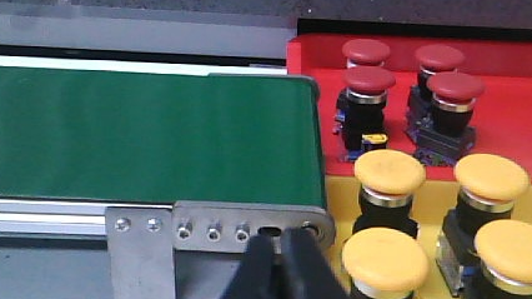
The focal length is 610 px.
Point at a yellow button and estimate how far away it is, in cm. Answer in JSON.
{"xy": [385, 170], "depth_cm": 32.6}
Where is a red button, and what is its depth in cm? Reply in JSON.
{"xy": [362, 79], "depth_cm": 42.7}
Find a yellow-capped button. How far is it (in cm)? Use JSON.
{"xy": [487, 175], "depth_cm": 32.8}
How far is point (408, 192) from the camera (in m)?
0.320
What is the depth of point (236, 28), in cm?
60.8
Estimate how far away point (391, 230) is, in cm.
28.6
